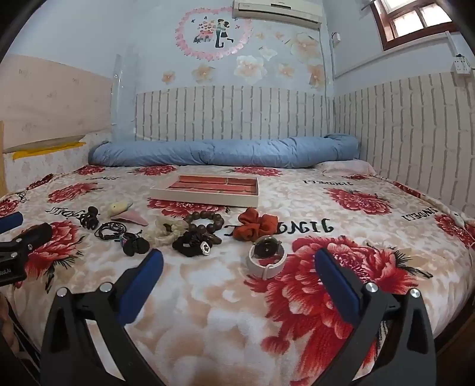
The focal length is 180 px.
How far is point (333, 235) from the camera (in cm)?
34.5
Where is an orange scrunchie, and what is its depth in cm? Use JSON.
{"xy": [256, 227], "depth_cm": 31.0}
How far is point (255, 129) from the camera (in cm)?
147.0
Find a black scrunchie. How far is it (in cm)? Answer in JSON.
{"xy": [192, 237], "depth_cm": 29.6}
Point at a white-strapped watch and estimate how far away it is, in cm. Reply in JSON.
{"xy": [266, 247], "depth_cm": 28.2}
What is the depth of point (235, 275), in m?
0.234
